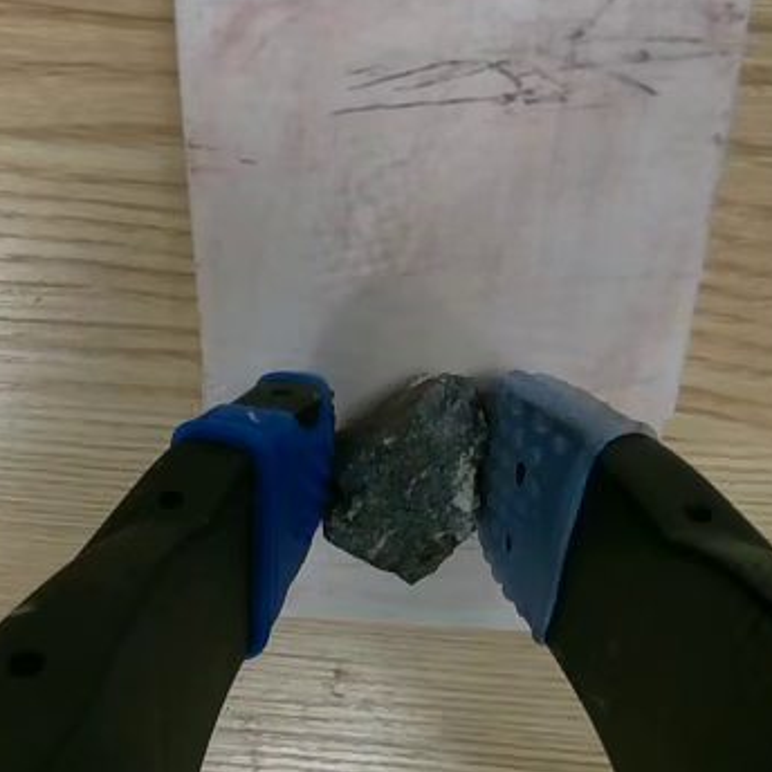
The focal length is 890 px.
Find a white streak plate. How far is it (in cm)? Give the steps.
Pixel: (479, 227)
Opposite edges: (184, 133), (722, 144)
Span in pixels = √((722 − 184)² + (144 − 133)²) = 538 px
Physical span ≈ 6.1 cm
Depth = focal length × physical span ÷ span in pixels = 890 × 6.1 ÷ 538 = 10.1 cm
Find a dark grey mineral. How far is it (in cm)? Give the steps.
Pixel: (409, 481)
Opposite edges: (336, 465), (473, 485)
Span in pixels = √((473 − 336)² + (485 − 465)²) = 138 px
Physical span ≈ 2.0 cm
Depth = focal length × physical span ÷ span in pixels = 890 × 2.0 ÷ 138 = 12.9 cm
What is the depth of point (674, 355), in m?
0.11
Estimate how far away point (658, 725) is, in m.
0.09
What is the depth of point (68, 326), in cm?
12.9
